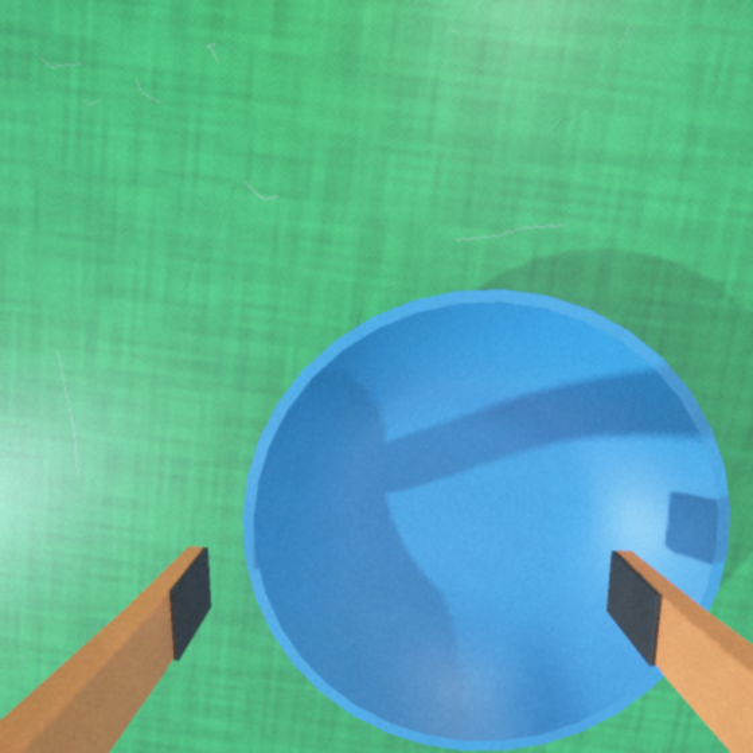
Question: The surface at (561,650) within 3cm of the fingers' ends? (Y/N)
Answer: N.

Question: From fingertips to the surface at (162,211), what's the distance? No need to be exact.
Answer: Roughly 13cm.

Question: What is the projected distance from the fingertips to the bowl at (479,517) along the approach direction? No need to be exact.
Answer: Roughly 3cm.

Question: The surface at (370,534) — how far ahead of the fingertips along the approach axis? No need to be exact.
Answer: Roughly 3cm.

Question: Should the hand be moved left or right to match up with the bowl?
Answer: Right.

